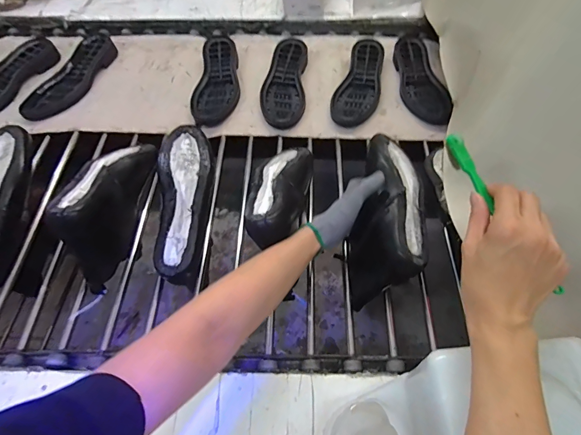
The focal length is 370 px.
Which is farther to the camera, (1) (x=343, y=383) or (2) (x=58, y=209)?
(2) (x=58, y=209)

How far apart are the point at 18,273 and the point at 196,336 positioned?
448mm

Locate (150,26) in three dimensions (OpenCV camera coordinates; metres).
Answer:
(-0.345, -0.481, 0.977)

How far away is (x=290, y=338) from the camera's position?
67.3 cm

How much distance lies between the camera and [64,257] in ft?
2.08

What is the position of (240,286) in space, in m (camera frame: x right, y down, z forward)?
(-0.051, 0.073, 0.395)

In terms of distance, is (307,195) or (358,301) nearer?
(358,301)

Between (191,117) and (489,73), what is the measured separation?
0.57 meters

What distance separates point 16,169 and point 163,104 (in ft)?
0.98

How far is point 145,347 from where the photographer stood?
12.57 inches

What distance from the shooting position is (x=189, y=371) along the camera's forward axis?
0.32m

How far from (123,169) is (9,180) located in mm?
160

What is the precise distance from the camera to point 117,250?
629 millimetres

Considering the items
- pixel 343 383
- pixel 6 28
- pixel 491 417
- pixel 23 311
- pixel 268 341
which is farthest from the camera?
pixel 6 28

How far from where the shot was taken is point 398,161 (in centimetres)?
56.6

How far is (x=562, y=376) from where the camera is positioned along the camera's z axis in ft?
0.95

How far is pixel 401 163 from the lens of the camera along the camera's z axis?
22.27 inches

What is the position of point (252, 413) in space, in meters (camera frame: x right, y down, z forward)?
(-0.043, 0.233, 0.441)

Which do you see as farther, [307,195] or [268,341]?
[307,195]

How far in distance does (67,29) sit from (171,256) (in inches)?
31.09

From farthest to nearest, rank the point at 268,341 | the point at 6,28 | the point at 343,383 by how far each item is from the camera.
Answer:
1. the point at 6,28
2. the point at 268,341
3. the point at 343,383

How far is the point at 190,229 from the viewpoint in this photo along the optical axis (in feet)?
1.89

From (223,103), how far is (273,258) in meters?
0.47
